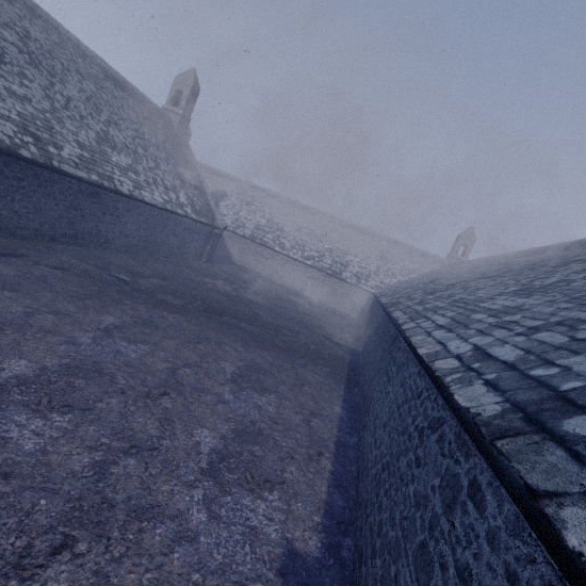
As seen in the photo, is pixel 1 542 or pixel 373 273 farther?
pixel 373 273

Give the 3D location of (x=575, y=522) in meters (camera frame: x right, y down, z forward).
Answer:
(1.27, 1.03, 1.64)

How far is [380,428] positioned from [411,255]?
108ft

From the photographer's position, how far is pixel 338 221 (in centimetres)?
3904

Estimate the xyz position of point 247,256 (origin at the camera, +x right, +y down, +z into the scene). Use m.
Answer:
(-4.72, -3.84, 34.86)

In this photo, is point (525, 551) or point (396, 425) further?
point (396, 425)

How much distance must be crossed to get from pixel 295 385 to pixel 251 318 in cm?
598

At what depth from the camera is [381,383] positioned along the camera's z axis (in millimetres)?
8583

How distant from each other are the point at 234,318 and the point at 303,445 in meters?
7.90

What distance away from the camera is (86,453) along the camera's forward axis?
4487 millimetres

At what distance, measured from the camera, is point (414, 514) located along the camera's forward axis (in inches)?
142

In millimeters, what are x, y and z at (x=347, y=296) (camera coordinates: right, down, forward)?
(5197, 305, 33006)

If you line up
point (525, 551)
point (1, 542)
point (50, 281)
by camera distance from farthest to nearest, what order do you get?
point (50, 281) → point (1, 542) → point (525, 551)

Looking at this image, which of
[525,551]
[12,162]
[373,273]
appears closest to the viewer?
[525,551]

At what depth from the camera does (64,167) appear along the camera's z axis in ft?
39.8

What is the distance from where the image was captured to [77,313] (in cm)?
823

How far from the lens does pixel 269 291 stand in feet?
84.0

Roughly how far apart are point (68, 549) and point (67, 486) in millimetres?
782

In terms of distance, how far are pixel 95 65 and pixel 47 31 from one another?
292cm

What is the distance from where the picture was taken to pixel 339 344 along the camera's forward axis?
17999mm

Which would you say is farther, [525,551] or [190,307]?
[190,307]

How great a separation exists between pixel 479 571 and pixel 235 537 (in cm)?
304

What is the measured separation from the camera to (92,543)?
11.4 feet
